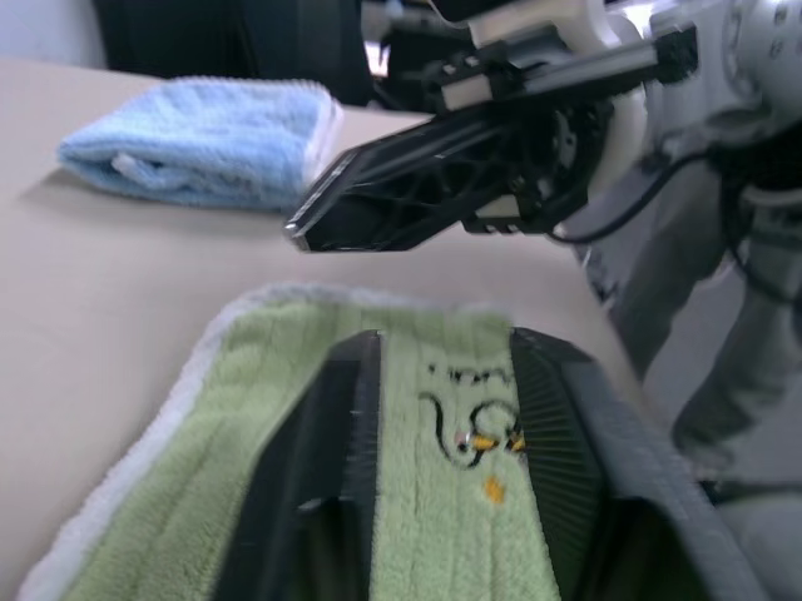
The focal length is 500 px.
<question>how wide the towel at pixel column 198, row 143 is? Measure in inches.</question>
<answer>6.3 inches</answer>
